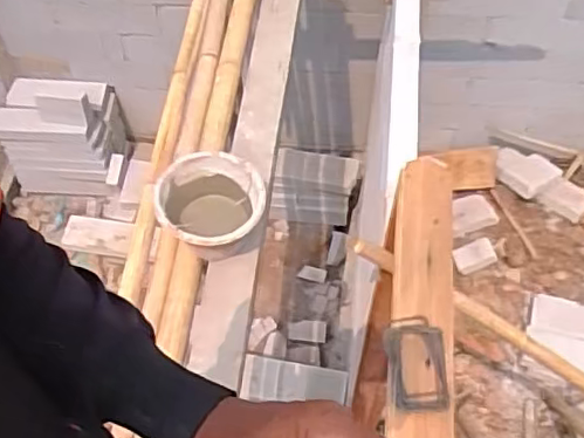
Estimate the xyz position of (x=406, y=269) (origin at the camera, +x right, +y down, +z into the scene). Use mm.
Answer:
(210, 94, 1296)

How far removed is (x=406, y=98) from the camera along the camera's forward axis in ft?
7.552

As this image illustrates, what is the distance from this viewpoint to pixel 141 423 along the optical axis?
0.410 metres

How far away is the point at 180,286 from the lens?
1.632 m

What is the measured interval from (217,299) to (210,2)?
964 mm

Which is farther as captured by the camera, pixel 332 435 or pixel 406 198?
pixel 406 198

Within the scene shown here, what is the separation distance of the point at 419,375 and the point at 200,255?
62.3 cm

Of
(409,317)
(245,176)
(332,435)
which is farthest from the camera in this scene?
(245,176)

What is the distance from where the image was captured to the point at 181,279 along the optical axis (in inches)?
64.26

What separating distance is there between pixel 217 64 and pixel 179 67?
4.23 inches

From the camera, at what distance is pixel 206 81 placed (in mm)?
1968

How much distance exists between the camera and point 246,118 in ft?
6.138

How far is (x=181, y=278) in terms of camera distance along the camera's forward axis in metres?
1.632

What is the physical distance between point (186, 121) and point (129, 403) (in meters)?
1.538

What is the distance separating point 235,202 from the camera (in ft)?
5.108

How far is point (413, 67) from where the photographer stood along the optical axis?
7.115 ft

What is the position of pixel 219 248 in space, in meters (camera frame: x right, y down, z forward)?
(-0.166, 0.068, 1.569)

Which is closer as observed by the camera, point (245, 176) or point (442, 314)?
point (442, 314)

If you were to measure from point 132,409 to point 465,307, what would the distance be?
134.7 cm

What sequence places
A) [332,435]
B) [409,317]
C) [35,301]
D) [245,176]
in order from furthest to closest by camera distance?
1. [245,176]
2. [409,317]
3. [35,301]
4. [332,435]

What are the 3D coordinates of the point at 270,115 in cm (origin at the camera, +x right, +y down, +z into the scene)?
(-5.9, -28.3, 189.9)

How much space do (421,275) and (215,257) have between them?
52.5 cm

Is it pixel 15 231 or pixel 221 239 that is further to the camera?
pixel 221 239
